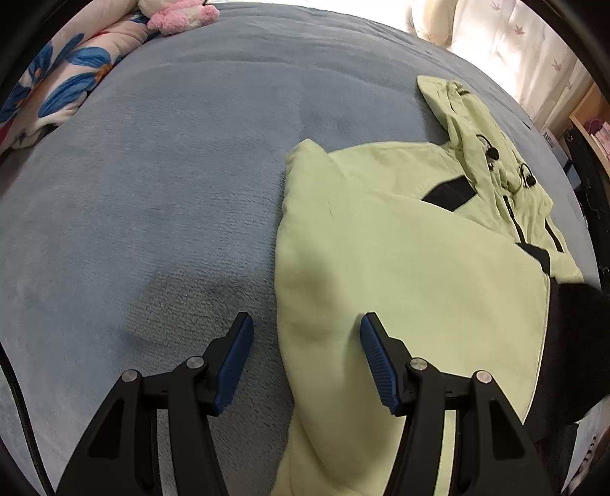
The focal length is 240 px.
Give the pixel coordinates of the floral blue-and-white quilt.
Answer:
(57, 84)

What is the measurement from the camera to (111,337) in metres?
0.10

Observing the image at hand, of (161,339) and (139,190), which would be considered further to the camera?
(139,190)

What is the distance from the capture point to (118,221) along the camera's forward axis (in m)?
0.13

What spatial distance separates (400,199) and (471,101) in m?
0.30

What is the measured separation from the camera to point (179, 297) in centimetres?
11.8

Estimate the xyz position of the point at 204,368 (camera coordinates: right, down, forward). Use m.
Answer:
(-0.035, 0.038, 0.070)

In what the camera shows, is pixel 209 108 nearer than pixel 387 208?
No

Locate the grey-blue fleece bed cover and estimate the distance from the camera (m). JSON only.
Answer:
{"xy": [171, 191], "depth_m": 0.142}

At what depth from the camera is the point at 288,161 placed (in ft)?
0.51

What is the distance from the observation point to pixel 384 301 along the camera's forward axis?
128 millimetres

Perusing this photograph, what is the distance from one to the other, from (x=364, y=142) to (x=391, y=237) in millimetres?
98

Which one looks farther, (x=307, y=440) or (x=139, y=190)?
(x=139, y=190)

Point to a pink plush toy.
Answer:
[179, 15]

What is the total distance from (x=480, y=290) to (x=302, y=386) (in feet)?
0.47

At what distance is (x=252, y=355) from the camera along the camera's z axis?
0.375ft

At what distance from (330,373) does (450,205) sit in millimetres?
157

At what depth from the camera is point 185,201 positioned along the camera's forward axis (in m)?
0.14

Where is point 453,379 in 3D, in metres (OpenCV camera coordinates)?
(0.057, 0.046, 0.067)

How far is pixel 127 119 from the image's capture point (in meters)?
0.16
